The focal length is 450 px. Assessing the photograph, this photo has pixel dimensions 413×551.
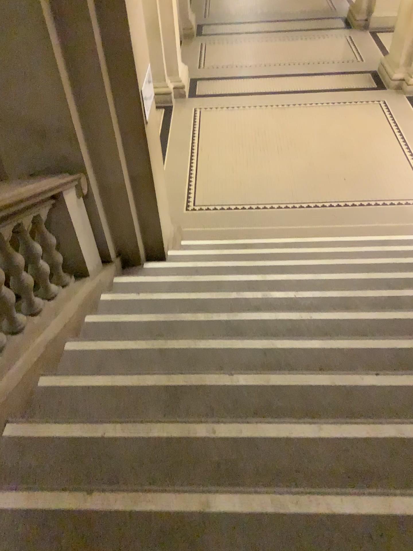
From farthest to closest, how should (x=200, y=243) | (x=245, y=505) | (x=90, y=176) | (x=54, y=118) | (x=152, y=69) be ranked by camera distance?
(x=200, y=243) → (x=152, y=69) → (x=90, y=176) → (x=54, y=118) → (x=245, y=505)

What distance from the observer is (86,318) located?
2.80 m

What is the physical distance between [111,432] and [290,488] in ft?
2.32

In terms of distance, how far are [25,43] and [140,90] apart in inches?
33.8

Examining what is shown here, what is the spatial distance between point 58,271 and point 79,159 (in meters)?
0.72

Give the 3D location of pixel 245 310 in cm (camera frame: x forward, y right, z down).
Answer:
(291, 25, 26)

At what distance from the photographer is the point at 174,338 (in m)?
2.55

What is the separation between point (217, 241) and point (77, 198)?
1.82m

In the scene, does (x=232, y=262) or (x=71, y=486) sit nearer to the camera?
(x=71, y=486)

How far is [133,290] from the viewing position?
3.24 m

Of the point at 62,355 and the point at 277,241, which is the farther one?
the point at 277,241

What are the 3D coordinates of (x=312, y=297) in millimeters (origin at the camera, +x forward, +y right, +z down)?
(3041, 711, 183)

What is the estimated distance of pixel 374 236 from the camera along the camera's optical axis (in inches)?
176

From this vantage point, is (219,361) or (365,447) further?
(219,361)

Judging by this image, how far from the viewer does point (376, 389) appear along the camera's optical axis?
6.52ft

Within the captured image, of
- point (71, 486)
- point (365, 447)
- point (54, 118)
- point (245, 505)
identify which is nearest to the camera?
point (245, 505)

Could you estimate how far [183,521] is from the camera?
1378 millimetres

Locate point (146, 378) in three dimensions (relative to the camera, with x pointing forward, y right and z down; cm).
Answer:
(214, -28, 51)

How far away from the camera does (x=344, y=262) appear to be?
3.75m

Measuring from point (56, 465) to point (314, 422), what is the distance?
1.00 m

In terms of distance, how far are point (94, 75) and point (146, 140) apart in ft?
2.20

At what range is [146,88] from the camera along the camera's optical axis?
3256 millimetres

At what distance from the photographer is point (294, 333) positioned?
2551 millimetres
